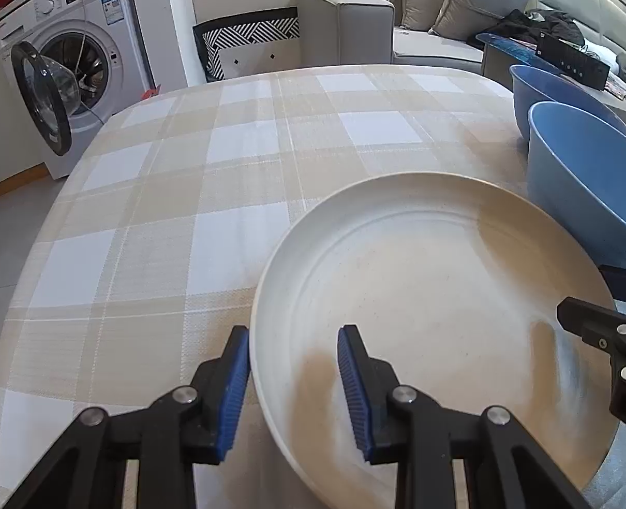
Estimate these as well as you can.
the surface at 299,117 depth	0.34 metres
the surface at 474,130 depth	0.33 metres
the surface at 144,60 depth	0.89 metres
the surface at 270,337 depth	0.14 metres
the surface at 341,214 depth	0.18 metres
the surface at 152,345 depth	0.17 metres
